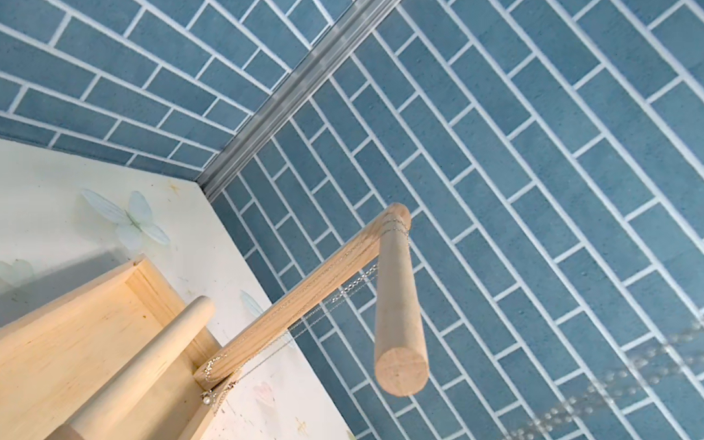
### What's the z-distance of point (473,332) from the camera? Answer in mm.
640 mm

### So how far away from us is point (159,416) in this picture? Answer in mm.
334 mm

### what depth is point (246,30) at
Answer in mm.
560 mm

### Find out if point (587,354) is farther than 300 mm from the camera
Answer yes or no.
yes

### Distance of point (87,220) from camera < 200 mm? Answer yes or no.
no

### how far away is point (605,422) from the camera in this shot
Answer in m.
0.598 m

